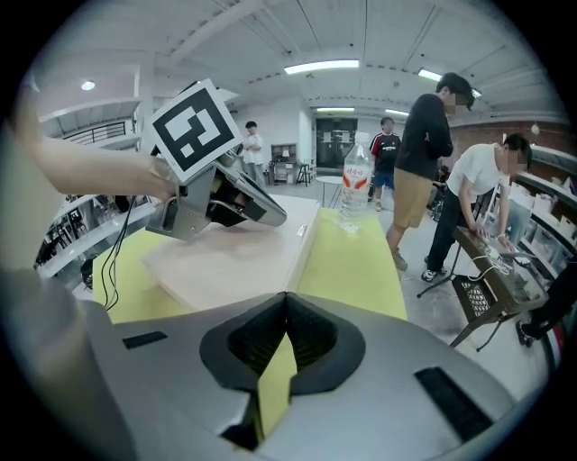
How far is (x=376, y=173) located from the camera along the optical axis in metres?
2.062

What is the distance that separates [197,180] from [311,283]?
20.2cm

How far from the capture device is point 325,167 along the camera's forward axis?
5285 millimetres

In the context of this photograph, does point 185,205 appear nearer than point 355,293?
Yes

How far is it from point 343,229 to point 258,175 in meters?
2.904

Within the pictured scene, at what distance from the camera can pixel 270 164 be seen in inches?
160.00

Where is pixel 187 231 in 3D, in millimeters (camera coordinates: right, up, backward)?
(-119, -6, -138)

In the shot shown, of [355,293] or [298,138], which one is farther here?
[298,138]

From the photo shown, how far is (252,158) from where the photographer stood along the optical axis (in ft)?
8.643

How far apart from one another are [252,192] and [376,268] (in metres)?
0.240

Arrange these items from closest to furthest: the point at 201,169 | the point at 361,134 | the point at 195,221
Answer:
the point at 201,169 → the point at 195,221 → the point at 361,134

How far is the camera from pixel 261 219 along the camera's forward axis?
0.540 ft

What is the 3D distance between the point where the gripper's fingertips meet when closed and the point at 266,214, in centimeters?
9.2

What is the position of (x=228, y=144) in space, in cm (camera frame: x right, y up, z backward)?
(-4.6, 6.4, -9.0)

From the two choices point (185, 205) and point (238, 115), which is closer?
point (185, 205)

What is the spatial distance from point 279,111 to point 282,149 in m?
1.193

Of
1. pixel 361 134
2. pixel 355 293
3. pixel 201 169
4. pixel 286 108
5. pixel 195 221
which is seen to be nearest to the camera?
pixel 201 169

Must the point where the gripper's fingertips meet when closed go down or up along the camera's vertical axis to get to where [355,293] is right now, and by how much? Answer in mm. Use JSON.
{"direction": "down", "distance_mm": 48}

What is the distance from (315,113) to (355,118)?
5.014 feet

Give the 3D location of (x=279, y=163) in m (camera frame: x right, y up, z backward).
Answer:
(-0.311, 1.952, -3.914)

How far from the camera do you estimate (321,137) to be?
186.01 inches

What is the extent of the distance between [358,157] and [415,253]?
1759 mm

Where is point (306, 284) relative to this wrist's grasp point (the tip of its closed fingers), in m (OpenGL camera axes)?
(0.034, -0.038, -0.099)

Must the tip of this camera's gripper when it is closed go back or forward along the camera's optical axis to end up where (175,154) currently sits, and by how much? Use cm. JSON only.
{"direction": "back", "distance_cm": 3.1}

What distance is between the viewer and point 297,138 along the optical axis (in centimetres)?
364.5

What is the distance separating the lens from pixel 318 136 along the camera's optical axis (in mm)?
4734

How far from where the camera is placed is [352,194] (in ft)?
0.923
